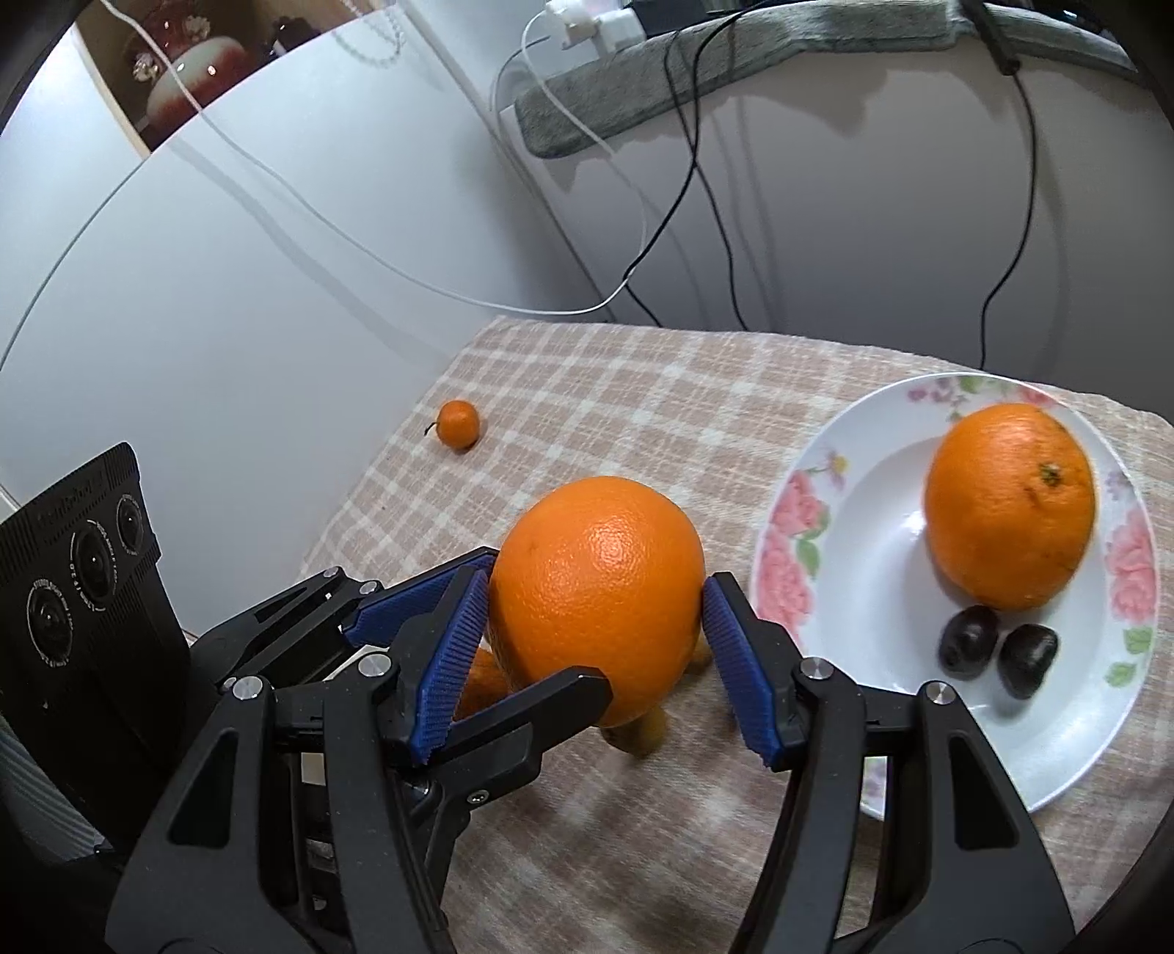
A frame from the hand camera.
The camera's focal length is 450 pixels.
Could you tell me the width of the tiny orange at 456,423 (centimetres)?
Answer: 3.9 centimetres
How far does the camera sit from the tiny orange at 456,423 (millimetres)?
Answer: 328 millimetres
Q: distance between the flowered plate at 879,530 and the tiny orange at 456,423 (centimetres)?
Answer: 28.3 centimetres
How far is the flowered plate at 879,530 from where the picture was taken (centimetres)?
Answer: 15.7 centimetres
